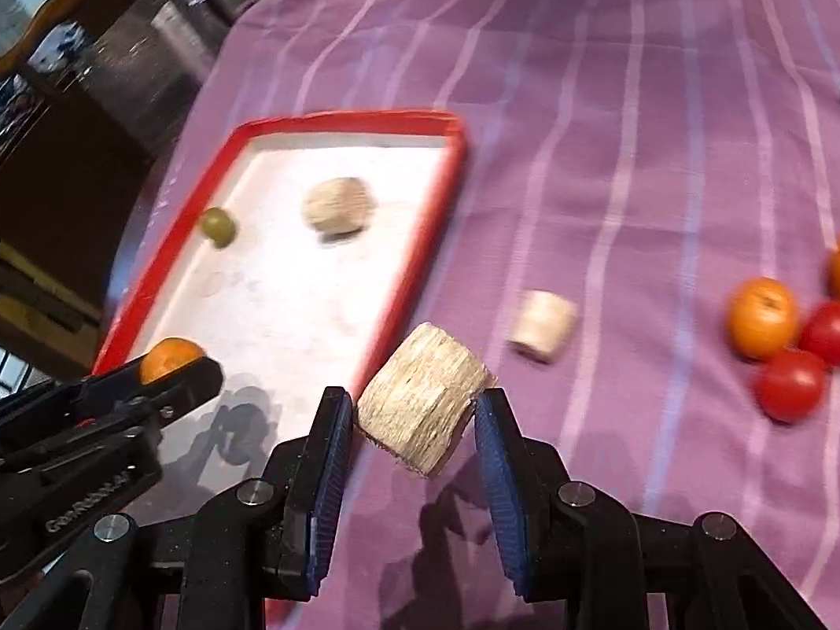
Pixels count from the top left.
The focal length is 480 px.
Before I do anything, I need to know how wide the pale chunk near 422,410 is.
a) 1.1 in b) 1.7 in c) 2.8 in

a) 1.1 in

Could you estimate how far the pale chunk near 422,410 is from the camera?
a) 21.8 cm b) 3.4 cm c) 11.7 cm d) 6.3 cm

c) 11.7 cm

